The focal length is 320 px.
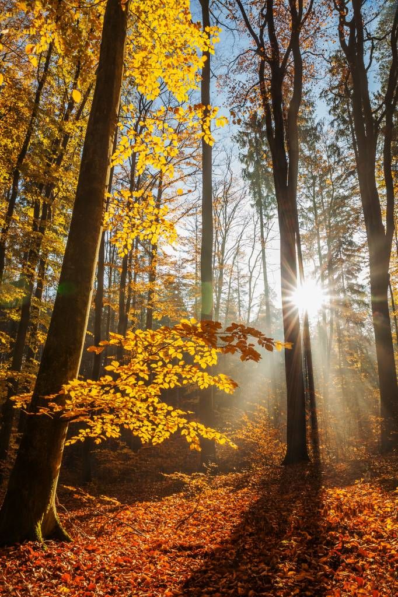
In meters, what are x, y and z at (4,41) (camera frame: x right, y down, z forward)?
(-4.50, -5.94, 7.39)

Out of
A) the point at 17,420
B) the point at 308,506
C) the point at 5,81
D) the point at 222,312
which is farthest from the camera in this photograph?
the point at 222,312

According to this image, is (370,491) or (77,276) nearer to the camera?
(77,276)

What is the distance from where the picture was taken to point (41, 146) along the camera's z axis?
942 centimetres

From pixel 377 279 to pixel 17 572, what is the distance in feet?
33.2

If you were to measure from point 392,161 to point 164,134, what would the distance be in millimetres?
12612

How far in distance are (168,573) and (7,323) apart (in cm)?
2554

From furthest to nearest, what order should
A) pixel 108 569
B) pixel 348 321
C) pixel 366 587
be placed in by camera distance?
pixel 348 321, pixel 108 569, pixel 366 587

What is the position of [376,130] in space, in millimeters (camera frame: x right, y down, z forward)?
(5789, -5466, 10430)

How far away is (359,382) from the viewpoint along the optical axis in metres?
19.5

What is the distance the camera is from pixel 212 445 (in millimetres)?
9195

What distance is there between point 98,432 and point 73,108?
11208mm

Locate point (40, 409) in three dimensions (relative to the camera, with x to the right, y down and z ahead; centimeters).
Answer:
(-142, 99, 286)

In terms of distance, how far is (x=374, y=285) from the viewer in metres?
9.58

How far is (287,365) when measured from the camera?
843 centimetres

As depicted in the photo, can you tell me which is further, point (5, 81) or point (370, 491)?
point (5, 81)

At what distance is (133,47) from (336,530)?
6.91 meters

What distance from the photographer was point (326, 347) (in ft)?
75.4

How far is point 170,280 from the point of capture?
12.9 m

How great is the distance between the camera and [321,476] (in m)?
6.90

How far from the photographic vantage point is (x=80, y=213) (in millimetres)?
3396

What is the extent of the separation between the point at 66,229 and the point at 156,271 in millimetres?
3919

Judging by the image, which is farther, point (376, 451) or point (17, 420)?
point (17, 420)
